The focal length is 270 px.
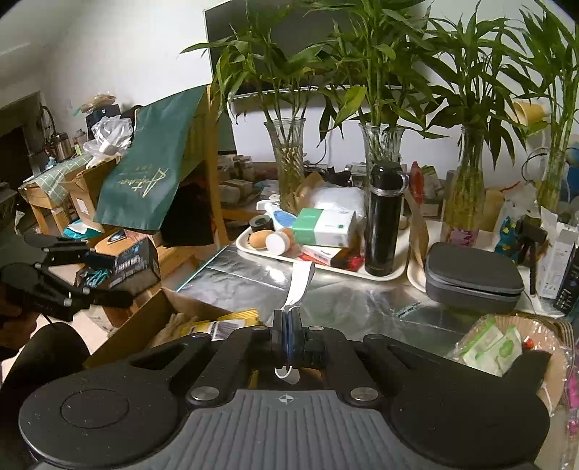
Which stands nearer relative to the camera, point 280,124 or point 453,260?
point 453,260

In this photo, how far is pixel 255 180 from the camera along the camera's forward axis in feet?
4.27

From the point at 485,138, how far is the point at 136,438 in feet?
2.56

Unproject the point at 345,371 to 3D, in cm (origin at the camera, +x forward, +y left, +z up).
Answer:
(6.7, -1.6, -3.2)

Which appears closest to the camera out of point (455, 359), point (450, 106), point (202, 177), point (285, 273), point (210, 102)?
point (455, 359)

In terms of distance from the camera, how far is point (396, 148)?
0.54m

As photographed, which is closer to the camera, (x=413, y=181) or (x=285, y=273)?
(x=285, y=273)

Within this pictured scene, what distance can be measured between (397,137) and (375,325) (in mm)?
396

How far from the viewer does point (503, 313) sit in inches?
14.61

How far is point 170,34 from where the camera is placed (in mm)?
1097

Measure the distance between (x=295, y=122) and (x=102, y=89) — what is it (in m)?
2.09

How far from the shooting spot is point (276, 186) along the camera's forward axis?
1.02 metres

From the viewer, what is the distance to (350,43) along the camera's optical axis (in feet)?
1.49

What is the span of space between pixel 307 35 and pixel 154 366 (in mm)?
1243

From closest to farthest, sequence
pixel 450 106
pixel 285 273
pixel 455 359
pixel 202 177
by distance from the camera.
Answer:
pixel 455 359 → pixel 450 106 → pixel 285 273 → pixel 202 177

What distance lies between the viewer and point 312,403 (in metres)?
0.05

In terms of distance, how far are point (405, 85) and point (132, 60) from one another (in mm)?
1841

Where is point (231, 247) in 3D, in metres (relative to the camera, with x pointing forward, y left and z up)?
(0.726, 0.147, 0.011)

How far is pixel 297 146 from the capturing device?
69.2cm

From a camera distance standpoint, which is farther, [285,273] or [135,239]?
[135,239]

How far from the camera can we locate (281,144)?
0.68 meters

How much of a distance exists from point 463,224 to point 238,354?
650 millimetres

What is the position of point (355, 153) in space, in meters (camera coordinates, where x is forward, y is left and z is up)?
(1.127, -0.308, 0.434)
